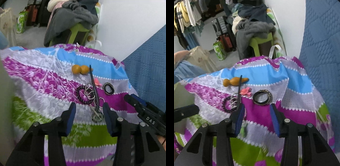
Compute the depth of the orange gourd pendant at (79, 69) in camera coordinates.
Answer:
Roughly 8.5 inches.
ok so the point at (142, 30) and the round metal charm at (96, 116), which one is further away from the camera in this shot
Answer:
The point at (142, 30).
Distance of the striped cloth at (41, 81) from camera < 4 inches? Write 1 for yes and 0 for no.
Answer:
0
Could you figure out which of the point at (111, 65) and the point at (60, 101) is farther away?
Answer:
The point at (111, 65).
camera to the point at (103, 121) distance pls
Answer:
Roughly 7.6 inches.
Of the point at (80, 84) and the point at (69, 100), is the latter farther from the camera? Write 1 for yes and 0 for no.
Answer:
0
